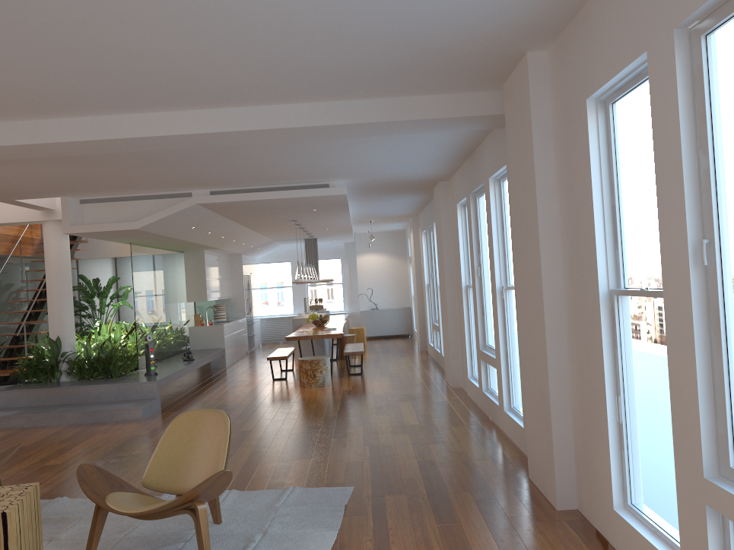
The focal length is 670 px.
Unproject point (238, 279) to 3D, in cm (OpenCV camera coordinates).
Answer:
(-294, 10, 1539)

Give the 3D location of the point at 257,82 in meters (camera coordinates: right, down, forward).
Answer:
(-0.71, -1.25, 4.37)

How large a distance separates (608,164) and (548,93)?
33.1 inches

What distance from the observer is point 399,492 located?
15.2ft

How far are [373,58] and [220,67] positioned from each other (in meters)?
0.91

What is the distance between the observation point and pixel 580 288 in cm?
378

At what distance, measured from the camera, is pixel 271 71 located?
4.17m

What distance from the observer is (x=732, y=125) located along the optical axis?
2319 millimetres

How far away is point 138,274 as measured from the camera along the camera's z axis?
10218mm

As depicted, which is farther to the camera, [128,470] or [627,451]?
[128,470]

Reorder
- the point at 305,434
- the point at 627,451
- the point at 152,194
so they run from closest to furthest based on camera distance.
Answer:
the point at 627,451 < the point at 305,434 < the point at 152,194

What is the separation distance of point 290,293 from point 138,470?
41.0ft

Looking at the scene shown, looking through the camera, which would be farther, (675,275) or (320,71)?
(320,71)

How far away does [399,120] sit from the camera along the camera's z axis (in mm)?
4948

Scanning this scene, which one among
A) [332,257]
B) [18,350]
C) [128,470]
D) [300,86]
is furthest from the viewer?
[332,257]

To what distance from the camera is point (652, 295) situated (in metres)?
3.00

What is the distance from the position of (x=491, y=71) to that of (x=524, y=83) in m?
0.32

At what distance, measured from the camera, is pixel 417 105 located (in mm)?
4949

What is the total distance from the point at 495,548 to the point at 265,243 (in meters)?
12.1

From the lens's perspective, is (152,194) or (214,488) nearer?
(214,488)

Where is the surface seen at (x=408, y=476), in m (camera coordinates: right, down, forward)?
(0.31, 1.49, 4.99)

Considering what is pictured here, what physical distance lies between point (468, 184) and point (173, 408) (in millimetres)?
4677

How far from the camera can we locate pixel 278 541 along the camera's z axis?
387 cm
